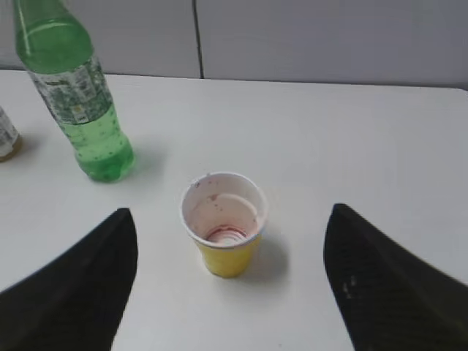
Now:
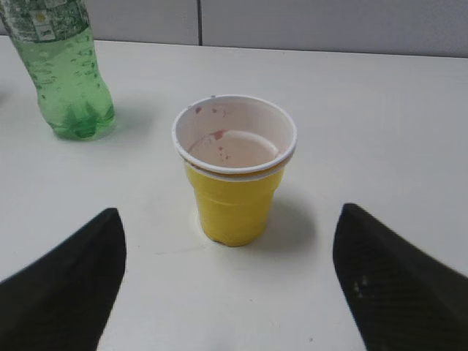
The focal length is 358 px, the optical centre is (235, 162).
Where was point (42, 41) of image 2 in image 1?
[79, 123]
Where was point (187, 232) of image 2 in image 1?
[193, 264]
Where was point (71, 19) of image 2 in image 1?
[99, 105]
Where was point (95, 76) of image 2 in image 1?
[118, 135]
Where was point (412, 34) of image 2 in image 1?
[386, 69]
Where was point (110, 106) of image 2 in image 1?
[131, 154]
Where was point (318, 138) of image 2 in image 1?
[296, 177]
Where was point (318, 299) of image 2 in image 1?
[284, 317]
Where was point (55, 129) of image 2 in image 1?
[89, 175]
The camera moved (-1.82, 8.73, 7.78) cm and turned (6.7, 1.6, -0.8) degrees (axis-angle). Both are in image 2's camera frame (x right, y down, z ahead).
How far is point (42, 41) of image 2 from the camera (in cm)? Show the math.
In image 1: (79, 123)
Lens distortion: small
Corrected for the turn = (79, 123) rotated by (-6.7, -1.6, 0.8) degrees = (68, 163)
Disparity in y = 163 − 41 = 122 px
Pixels from centre = 163 − 162 = 1 px
Depth = (focal length × move down − pixels from centre × move ahead) ÷ disparity = (358 × 8.73 − 1 × 7.78) ÷ 122 = (3125.34 − 7.78) ÷ 122 = 3117.56 ÷ 122 = 25.6 cm
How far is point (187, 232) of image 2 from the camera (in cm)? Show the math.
In image 1: (193, 264)
Lens distortion: small
Corrected for the turn = (193, 264) rotated by (-6.7, -1.6, 0.8) degrees = (179, 311)
Disparity in y = 311 − 232 = 79 px
Pixels from centre = 311 − 162 = 149 px
Depth = (focal length × move down − pixels from centre × move ahead) ÷ disparity = (358 × 8.73 − 149 × 7.78) ÷ 79 = (3125.34 − 1159.22) ÷ 79 = 1966.12 ÷ 79 = 24.9 cm
